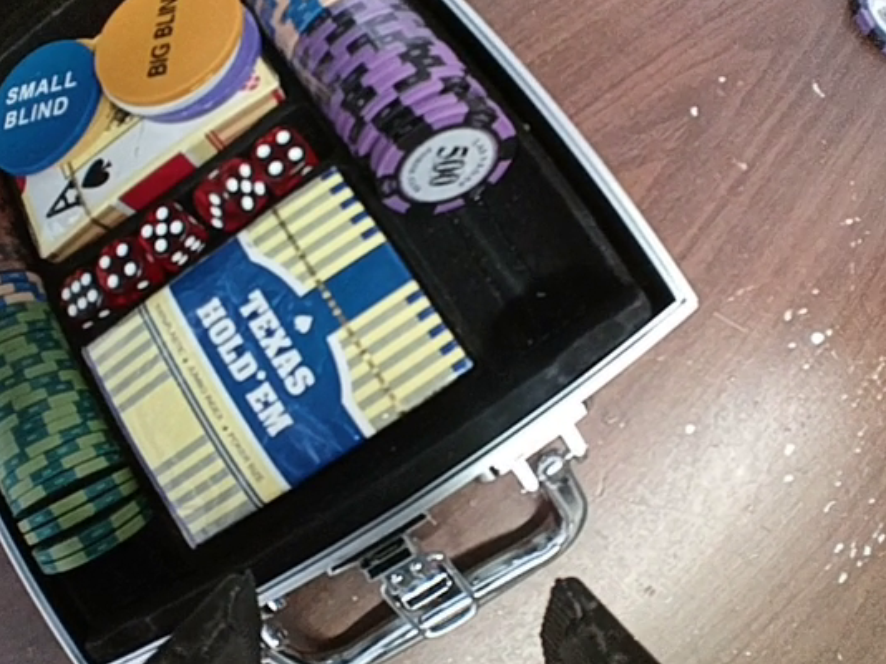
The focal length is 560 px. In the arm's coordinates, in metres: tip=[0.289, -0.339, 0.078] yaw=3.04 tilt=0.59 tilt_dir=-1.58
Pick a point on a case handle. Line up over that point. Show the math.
Case handle: pixel (435, 596)
Spot straight below the gripper: (410, 557)
Gap right in the picture ≈ 0.006 m
Gap up in the picture ≈ -0.014 m
Picture right, in the arm's axes = (cos(yaw), sin(yaw)) = (cos(3.04), sin(3.04)) = (-0.995, 0.101)
Picture up, in the arm's axes = (-sin(yaw), cos(yaw)) = (-0.101, -0.995)
Move = gap right × picture right + gap up × picture up = 0.006 × (-0.995, 0.101) + (-0.014) × (-0.101, -0.995) = (-0.005, 0.015) m
New position = tip + move = (0.289, -0.339) + (-0.005, 0.015) = (0.284, -0.324) m
Length of the move = √((-0.005)² + 0.015²) = 0.016 m
Already lined up (within 0.02 m)? 0.016 < 0.02, so yes
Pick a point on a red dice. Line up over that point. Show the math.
Red dice: pixel (173, 236)
Spot straight below the gripper: (410, 557)
Gap right in the picture ≈ -0.069 m
Gap up in the picture ≈ 0.084 m
Picture right, in the arm's axes = (cos(yaw), sin(yaw)) = (cos(3.04), sin(3.04)) = (-0.995, 0.101)
Picture up, in the arm's axes = (-sin(yaw), cos(yaw)) = (-0.101, -0.995)
Move = gap right × picture right + gap up × picture up = -0.069 × (-0.995, 0.101) + 0.084 × (-0.101, -0.995) = (0.060, -0.091) m
New position = tip + move = (0.289, -0.339) + (0.060, -0.091) = (0.349, -0.430) m
Length of the move = √(0.060² + (-0.091)²) = 0.109 m
Already lined up (within 0.02 m)? 0.109 ≥ 0.02, so no
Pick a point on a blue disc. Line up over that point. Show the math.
Blue disc: pixel (43, 107)
Spot straight below the gripper: (410, 557)
Gap right in the picture ≈ -0.117 m
Gap up in the picture ≈ 0.128 m
Picture right, in the arm's axes = (cos(yaw), sin(yaw)) = (cos(3.04), sin(3.04)) = (-0.995, 0.101)
Picture up, in the arm's axes = (-sin(yaw), cos(yaw)) = (-0.101, -0.995)
Move = gap right × picture right + gap up × picture up = -0.117 × (-0.995, 0.101) + 0.128 × (-0.101, -0.995) = (0.103, -0.139) m
New position = tip + move = (0.289, -0.339) + (0.103, -0.139) = (0.392, -0.478) m
Length of the move = √(0.103² + (-0.139)²) = 0.173 m
Already lined up (within 0.02 m)? 0.173 ≥ 0.02, so no
